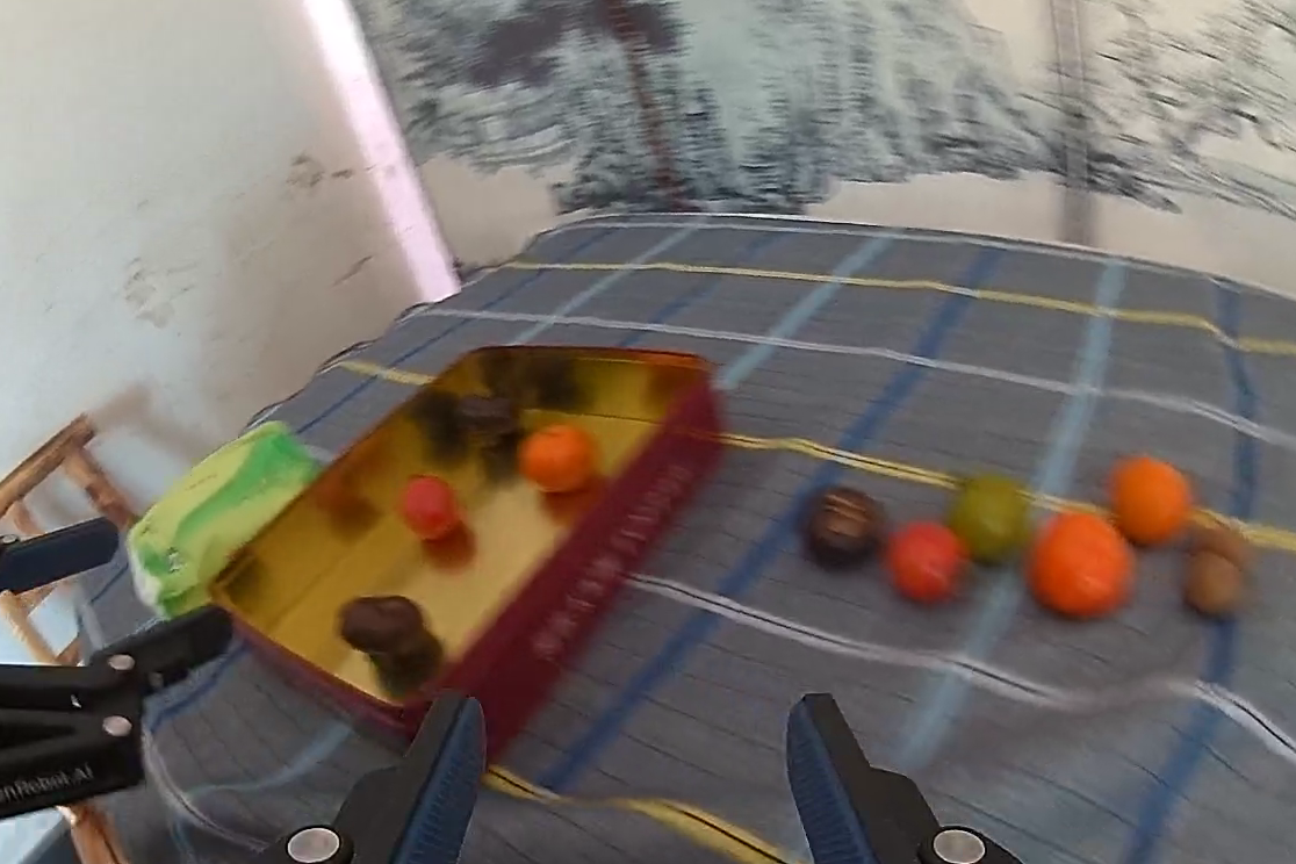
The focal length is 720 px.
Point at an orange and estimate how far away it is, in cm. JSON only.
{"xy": [1077, 563], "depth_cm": 22.7}
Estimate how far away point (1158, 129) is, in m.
0.458
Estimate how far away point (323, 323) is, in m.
1.111
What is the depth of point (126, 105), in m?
0.729
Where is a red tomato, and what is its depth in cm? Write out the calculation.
Pixel: (928, 558)
Endpoints: (912, 601), (938, 523)
Span in the image = √((938 − 912)² + (601 − 523)²) = 82 px
Actual span ≈ 3.2 cm
Depth = focal length × actual span / span in the image = 720 × 3.2 / 82 = 28.1 cm
